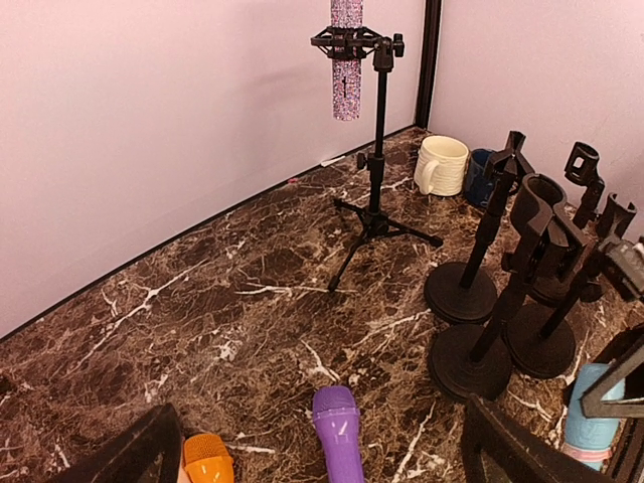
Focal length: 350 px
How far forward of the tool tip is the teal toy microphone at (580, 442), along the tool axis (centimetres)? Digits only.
3.0
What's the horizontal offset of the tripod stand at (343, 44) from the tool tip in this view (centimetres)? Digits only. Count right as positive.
3.2
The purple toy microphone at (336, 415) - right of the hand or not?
Yes.
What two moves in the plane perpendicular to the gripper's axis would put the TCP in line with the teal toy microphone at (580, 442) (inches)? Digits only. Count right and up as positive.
(7.2, -4.2)
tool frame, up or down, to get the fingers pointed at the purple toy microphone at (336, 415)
down
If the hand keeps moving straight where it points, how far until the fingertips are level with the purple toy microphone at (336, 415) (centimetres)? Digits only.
14.8
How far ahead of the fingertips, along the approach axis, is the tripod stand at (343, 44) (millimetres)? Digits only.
381
